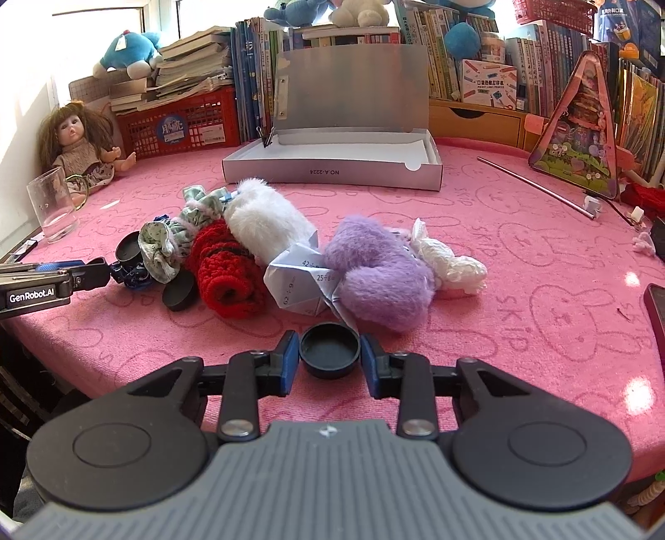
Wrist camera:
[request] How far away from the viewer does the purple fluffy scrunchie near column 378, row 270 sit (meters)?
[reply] 0.178 meters
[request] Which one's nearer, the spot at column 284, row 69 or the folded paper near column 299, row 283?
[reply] The folded paper near column 299, row 283
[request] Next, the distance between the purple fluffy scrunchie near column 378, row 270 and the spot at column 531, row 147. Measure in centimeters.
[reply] 56.9 centimeters
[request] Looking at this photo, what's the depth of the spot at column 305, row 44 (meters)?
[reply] 0.538 meters
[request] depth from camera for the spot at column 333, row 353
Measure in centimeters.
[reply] 15.4 centimeters
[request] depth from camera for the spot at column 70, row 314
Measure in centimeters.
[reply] 21.0 centimeters
